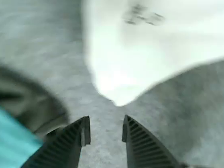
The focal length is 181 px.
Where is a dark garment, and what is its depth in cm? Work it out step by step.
Location: (17, 98)
Edge pixels: (5, 110), (29, 77)
Span in the image = sqrt((29 - 5)^2 + (110 - 77)^2) = 41 px
True span: about 3.9 cm
Depth = focal length * true span / span in the image = 181 * 3.9 / 41 = 17.2 cm
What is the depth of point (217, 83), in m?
0.196
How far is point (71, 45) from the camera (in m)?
0.174
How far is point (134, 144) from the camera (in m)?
0.099
